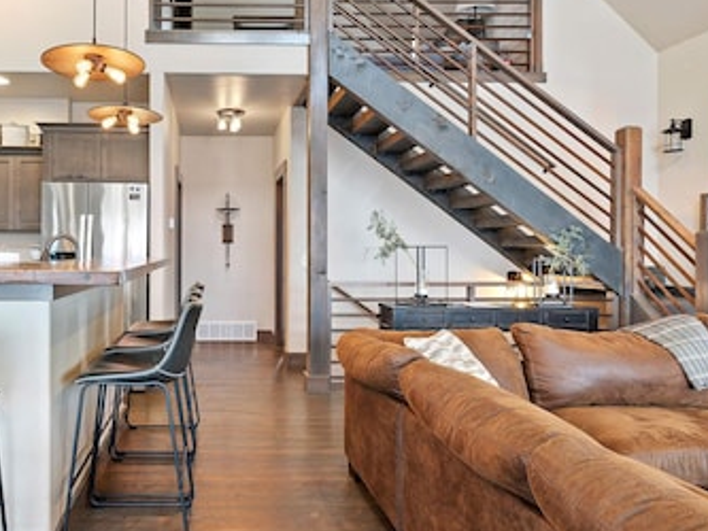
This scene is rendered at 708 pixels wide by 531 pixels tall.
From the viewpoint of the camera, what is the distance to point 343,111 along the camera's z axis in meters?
5.58

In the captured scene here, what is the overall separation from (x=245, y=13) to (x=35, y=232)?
4.84 meters

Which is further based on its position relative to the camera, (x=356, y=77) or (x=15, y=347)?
(x=356, y=77)

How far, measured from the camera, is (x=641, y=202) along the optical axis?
5389 mm

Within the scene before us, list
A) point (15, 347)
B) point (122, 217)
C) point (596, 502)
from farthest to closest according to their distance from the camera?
point (122, 217)
point (15, 347)
point (596, 502)

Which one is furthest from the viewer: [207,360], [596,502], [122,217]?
[207,360]

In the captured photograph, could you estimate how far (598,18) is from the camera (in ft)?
21.9

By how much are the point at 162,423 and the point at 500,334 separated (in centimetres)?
221

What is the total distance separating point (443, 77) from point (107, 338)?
3.94m

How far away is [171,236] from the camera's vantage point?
5.45 metres

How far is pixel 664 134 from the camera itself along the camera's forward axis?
21.9 feet

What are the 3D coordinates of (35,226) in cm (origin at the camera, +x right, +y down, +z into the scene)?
(-298, -37, 486)

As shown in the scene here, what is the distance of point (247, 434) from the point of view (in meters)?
3.61

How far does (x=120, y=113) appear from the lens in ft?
11.1

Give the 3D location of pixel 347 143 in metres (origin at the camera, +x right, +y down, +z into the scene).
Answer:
(-0.12, -1.29, 6.14)

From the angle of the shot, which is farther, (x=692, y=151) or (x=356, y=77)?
(x=692, y=151)

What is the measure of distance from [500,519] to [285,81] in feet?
14.1

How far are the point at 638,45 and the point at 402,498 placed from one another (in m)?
6.15

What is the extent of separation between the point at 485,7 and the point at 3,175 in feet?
18.8

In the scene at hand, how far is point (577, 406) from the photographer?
2.90 m

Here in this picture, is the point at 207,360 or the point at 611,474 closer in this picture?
the point at 611,474

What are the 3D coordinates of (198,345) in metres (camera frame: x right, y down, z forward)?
(-1.92, 0.97, 6.78)

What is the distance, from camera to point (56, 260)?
2.53 m
